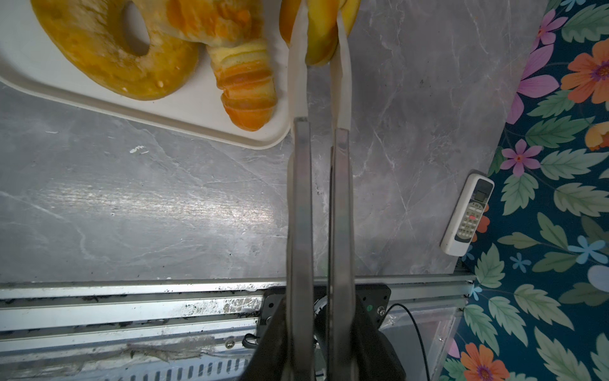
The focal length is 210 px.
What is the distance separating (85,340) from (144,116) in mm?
214

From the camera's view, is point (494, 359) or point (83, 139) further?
point (494, 359)

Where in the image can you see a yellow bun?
(321, 42)

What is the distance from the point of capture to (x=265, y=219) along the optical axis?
24.9 centimetres

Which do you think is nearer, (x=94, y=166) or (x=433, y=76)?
(x=94, y=166)

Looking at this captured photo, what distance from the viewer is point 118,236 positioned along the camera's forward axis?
0.201 m

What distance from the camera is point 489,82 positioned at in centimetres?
32.4

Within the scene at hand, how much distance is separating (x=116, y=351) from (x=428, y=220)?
0.420 metres

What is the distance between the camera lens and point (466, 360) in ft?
1.405

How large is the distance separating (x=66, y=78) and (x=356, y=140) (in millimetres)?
262

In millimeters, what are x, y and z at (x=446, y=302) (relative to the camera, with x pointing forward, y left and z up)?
(416, -248, -215)

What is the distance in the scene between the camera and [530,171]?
377 millimetres

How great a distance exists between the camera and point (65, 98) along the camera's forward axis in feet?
0.520

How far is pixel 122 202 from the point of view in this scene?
196 mm

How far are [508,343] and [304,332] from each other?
1.649ft

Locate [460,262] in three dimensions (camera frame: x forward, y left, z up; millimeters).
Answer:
(456, -301, -156)

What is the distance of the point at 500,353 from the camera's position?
381mm

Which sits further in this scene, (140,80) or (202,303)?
(202,303)
